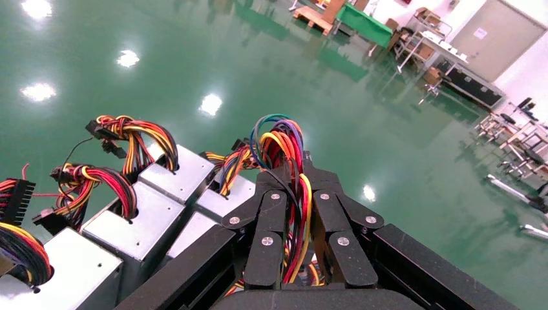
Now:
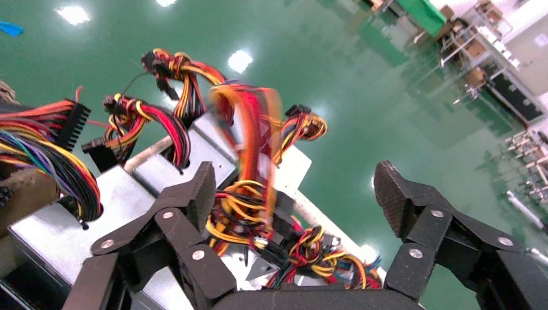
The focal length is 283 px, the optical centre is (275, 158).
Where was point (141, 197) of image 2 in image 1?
[92, 252]
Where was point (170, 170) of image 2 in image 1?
[119, 222]
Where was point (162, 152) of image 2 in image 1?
[110, 208]
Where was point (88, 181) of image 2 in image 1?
[34, 248]
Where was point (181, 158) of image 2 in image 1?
[129, 209]
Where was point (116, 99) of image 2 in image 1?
[64, 168]
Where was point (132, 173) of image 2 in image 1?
[82, 232]
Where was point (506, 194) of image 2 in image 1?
[488, 178]
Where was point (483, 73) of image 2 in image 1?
[437, 71]
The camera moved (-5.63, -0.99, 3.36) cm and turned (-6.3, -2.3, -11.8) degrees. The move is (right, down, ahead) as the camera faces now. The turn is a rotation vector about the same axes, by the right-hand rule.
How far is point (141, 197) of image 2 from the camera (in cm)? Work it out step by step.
Match in image 1: (92, 252)
Lens distortion: small
With the camera's turn undone = (92, 252) rotated by (6.3, 2.3, 11.8) degrees = (100, 181)
Shift in x = 100 - 141 = -41 px
Pixels from centre = 100 - 275 = -175 px
Depth = (focal length * move right - pixels from centre * move ahead) / shift = (283 * (-5.63) - (-175) * 3.36) / (-41) = (-1593.29 - (-588)) / (-41) = -1005.29 / (-41) = 24.5 cm
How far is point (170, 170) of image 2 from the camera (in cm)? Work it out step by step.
Match in image 1: (119, 222)
Lens distortion: small
With the camera's turn undone = (119, 222) rotated by (6.3, 2.3, 11.8) degrees = (129, 158)
Shift in x = 129 - 170 = -41 px
Pixels from centre = 129 - 275 = -146 px
Depth = (focal length * move right - pixels from centre * move ahead) / shift = (283 * (-5.63) - (-146) * 3.36) / (-41) = (-1593.29 - (-490.56)) / (-41) = -1102.73 / (-41) = 26.9 cm
